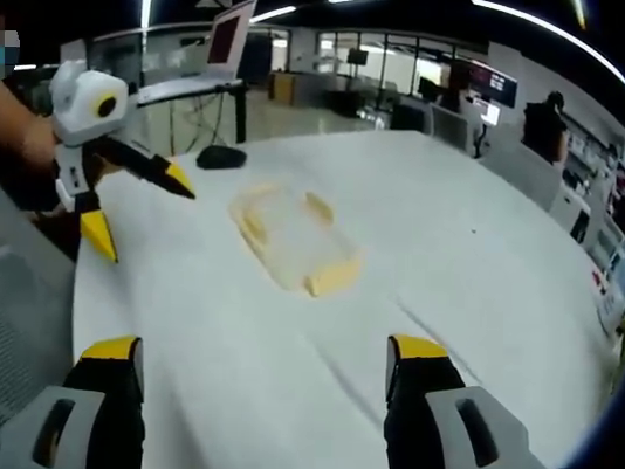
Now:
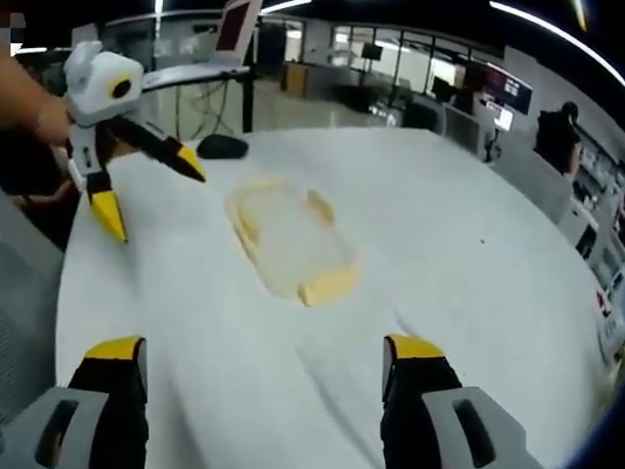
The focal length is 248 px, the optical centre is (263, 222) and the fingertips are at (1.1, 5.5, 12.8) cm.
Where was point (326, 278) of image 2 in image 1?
[330, 270]
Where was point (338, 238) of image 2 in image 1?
[339, 234]
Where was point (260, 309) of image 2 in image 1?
[270, 302]
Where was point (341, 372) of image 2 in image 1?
[350, 360]
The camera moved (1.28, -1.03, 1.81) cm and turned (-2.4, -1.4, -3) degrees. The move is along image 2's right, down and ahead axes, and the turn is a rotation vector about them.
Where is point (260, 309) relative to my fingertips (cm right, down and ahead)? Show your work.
In image 1: (270, 302)
Lens distortion: small
With the camera's turn undone = (270, 302) rotated by (2.4, 1.4, 3) degrees = (272, 291)
Shift in y = 291 - 309 = -18 px
Pixels from centre = 291 - 222 = 69 px
Depth = (focal length * move down - pixels from centre * move ahead) / shift = (248 * (-1.03) - 69 * 1.81) / (-18) = (-255.44 - 124.89) / (-18) = -380.33 / (-18) = 21.1 cm
Right of the camera ≈ -0.3 cm
Down from the camera ≈ 7.8 cm
From the fingertips = (right, down, depth) - fingertips = (-0.3, 7.8, 21.1) - (1.1, 5.5, 12.8) = (-1.4, 2.3, 8.3) cm
Would the fingertips close on that exact spot? no
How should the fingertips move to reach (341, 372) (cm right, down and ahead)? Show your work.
In image 1: (350, 360)
Lens distortion: too large to triangulate
Depth ≈ 16.8 cm
Right of the camera ≈ 6.3 cm
Down from the camera ≈ 12.3 cm
From the fingertips = (right, down, depth) - fingertips = (6.3, 12.3, 16.8) - (1.1, 5.5, 12.8) = (5.2, 6.8, 4.0) cm
Would the fingertips close on that exact spot? no
